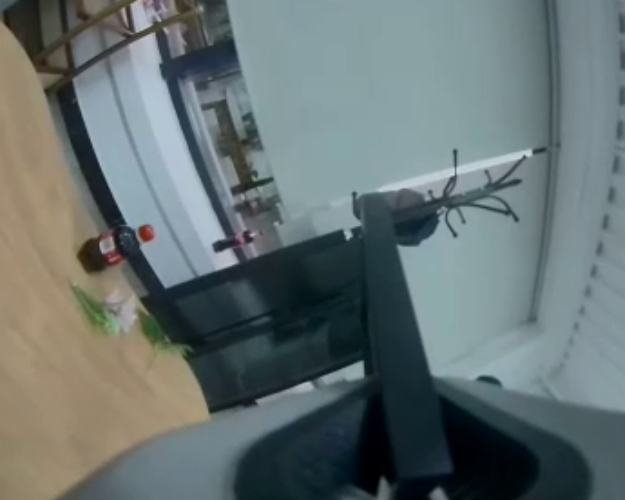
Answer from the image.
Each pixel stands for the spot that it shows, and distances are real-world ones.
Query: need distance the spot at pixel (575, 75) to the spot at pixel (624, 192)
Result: 879 mm
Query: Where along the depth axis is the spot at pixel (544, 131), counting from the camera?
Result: 1220 mm
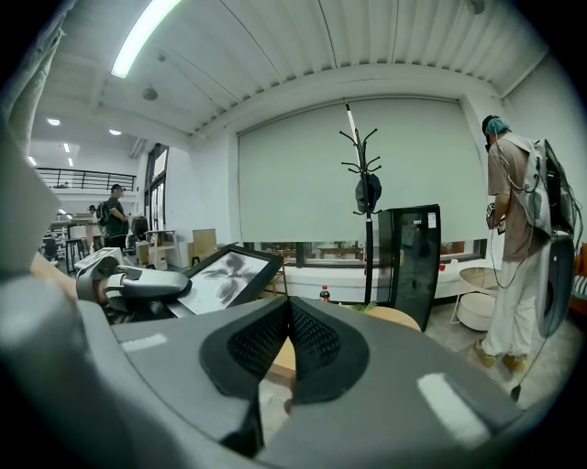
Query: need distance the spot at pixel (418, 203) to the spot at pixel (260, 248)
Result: 2150 mm
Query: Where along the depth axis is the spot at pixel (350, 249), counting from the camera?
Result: 1624 mm
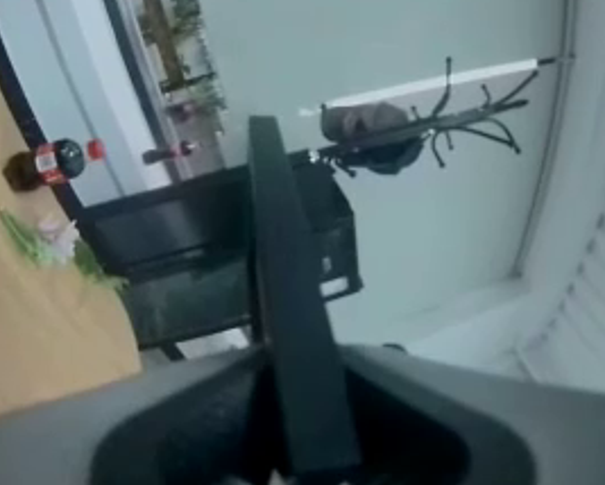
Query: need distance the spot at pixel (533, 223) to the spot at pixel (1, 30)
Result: 2945 mm
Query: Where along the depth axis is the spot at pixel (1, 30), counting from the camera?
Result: 695 mm
